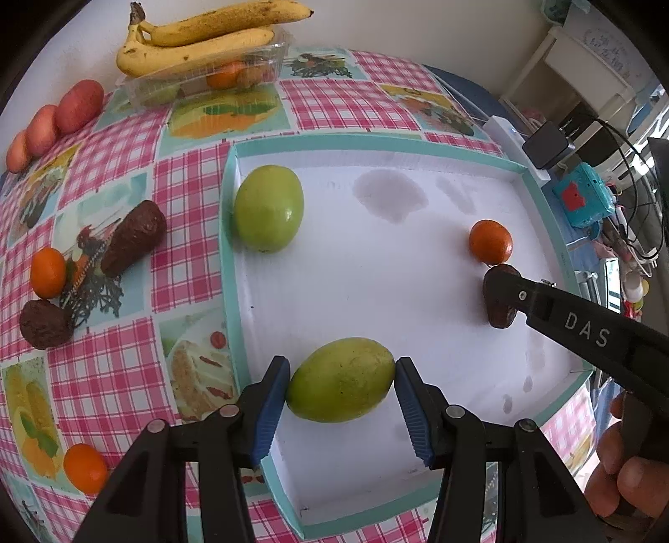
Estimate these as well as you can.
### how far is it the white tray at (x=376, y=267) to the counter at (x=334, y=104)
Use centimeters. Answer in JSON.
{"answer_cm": 17.3}

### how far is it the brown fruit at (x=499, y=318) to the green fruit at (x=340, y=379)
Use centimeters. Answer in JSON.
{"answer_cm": 12.2}

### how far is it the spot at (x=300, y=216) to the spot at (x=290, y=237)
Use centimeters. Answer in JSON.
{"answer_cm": 1.3}

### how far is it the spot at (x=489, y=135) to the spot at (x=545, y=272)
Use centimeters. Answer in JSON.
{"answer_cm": 19.4}

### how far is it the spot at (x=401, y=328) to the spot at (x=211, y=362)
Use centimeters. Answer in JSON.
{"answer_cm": 11.3}

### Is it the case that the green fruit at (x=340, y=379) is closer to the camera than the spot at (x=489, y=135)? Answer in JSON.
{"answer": true}

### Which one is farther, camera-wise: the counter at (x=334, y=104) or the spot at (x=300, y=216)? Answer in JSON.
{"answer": "counter at (x=334, y=104)"}

